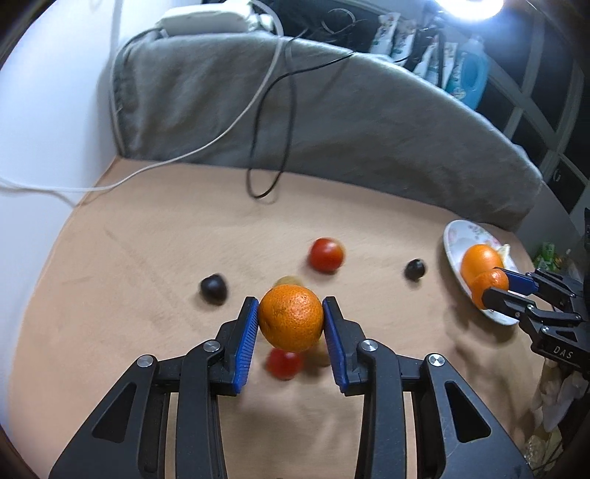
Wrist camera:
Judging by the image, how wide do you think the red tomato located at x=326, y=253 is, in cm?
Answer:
approximately 3.1 centimetres
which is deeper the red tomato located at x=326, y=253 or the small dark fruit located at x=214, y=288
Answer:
the red tomato
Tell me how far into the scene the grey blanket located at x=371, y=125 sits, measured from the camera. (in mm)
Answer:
approximately 252 millimetres
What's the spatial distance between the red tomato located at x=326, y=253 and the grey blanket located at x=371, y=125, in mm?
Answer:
approximately 186 millimetres
